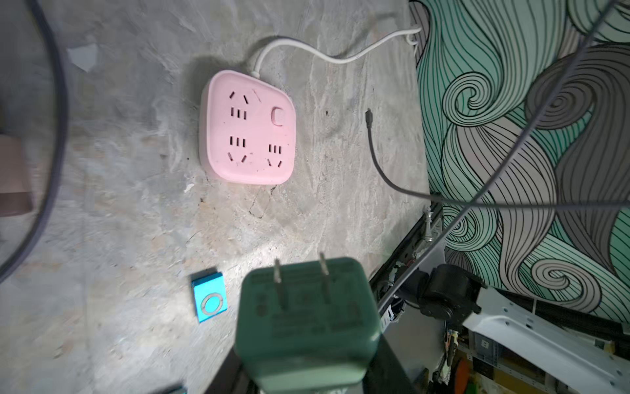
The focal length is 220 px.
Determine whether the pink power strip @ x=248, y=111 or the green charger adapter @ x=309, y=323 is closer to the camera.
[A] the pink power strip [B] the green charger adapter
B
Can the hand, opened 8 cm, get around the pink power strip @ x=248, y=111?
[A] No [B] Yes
A
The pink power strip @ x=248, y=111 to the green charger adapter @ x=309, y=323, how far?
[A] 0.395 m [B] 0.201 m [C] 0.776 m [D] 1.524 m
B
